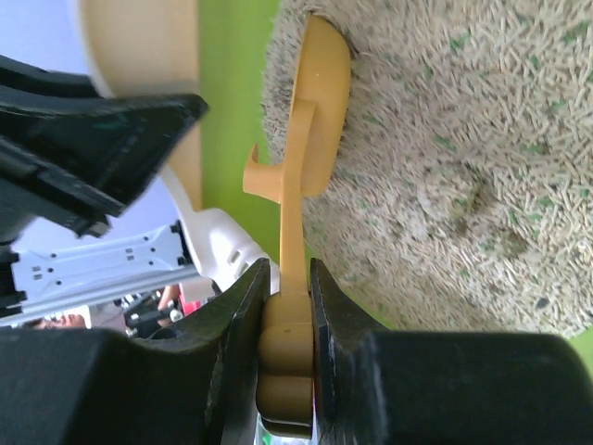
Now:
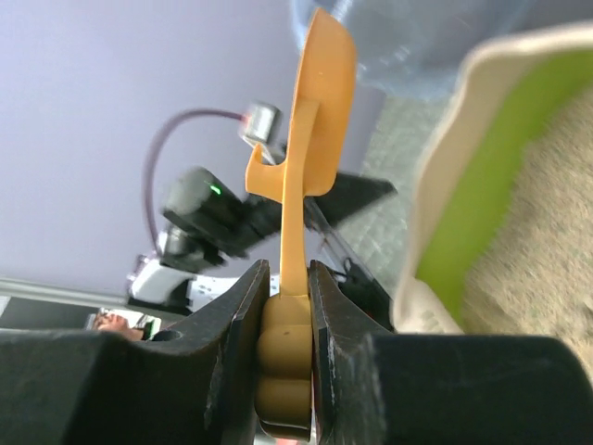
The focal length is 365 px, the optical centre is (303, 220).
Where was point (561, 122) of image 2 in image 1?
out of view
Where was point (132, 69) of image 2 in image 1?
out of view
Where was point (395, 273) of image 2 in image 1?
hidden
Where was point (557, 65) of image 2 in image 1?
out of view
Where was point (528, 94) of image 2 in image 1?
out of view
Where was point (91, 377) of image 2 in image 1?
on the gripper
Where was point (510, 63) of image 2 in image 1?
out of view
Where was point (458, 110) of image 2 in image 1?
out of view
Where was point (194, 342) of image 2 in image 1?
on the gripper
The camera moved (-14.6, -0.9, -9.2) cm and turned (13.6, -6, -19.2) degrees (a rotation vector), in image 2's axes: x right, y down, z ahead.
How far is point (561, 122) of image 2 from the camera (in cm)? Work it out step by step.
Match in image 1: out of view, so can't triangulate
Depth by eye ≈ 37.0 cm
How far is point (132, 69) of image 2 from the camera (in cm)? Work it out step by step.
Match in image 1: out of view, so can't triangulate
Depth by eye ≈ 71.7 cm
